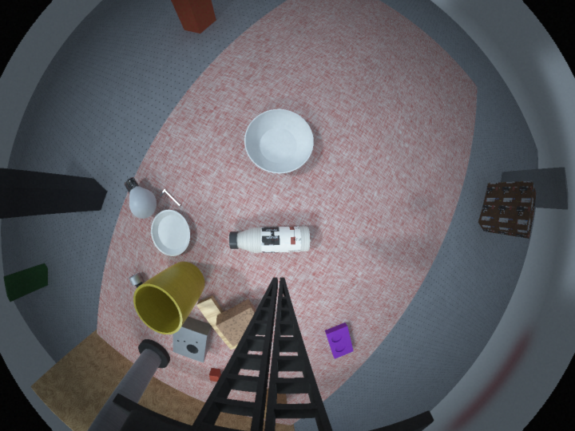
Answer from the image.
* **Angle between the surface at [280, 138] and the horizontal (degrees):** 0
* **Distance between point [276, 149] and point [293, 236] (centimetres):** 16
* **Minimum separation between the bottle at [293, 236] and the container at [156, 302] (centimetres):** 8
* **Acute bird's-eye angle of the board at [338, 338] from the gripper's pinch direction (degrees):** 73
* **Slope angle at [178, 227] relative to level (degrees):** 0
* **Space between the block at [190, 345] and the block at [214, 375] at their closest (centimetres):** 6
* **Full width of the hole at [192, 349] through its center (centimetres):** 3
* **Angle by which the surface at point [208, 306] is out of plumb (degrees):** 90
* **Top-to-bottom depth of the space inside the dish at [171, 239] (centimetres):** 1
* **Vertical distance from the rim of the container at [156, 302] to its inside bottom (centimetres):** 12
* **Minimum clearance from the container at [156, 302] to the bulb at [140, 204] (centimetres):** 10
